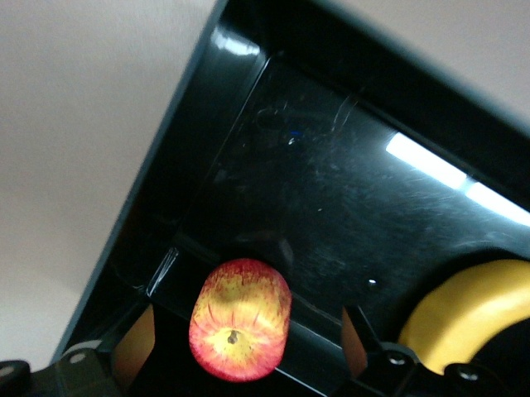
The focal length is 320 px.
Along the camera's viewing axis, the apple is 194 millimetres out.
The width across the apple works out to 61 millimetres.
